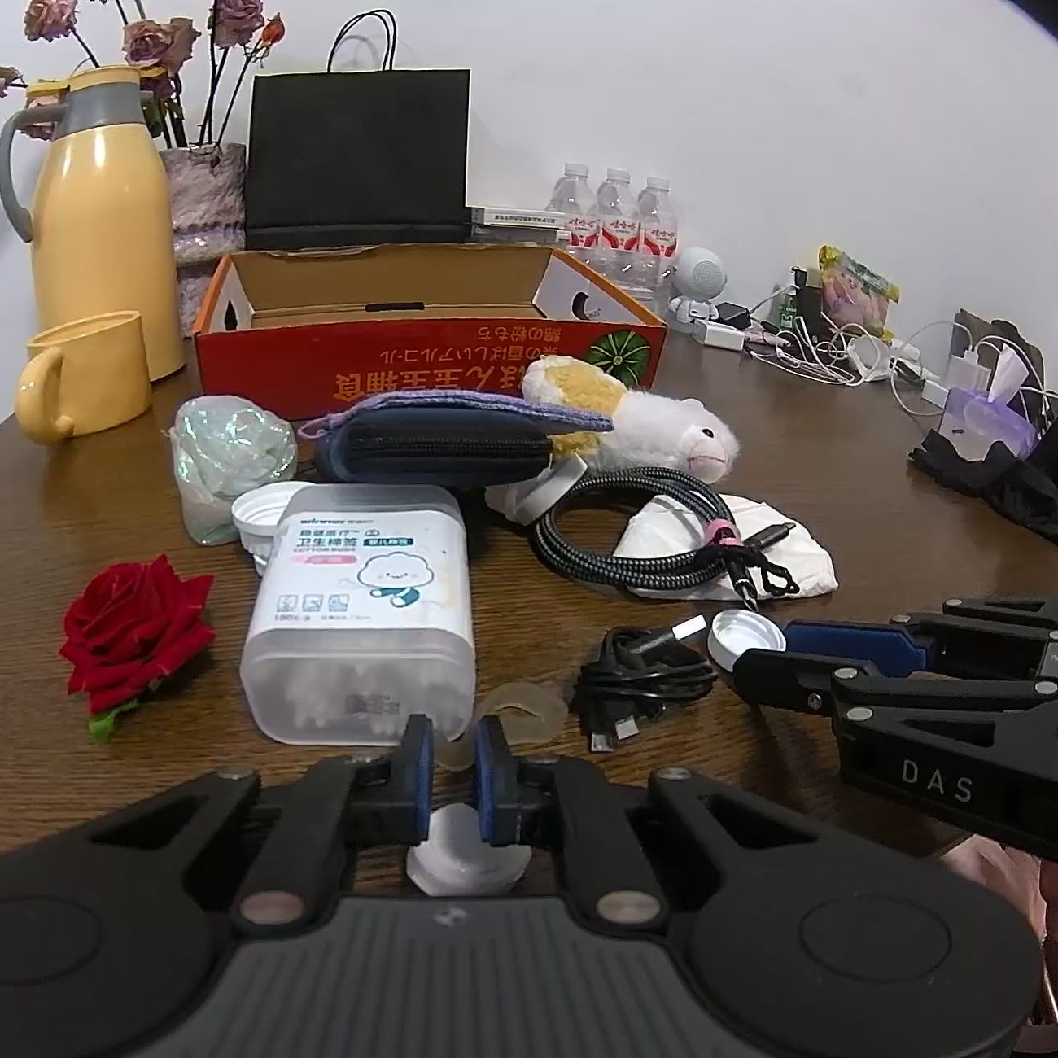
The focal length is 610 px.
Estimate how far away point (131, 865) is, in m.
0.061
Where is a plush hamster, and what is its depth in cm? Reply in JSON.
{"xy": [657, 431], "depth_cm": 28.3}
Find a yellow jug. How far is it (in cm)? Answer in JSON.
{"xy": [96, 225], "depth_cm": 36.7}
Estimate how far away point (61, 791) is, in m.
0.147
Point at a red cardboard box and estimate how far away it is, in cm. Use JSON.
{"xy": [304, 332], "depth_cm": 33.9}
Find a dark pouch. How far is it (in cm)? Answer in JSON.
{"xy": [386, 446], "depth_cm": 18.5}
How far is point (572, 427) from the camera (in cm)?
21.8
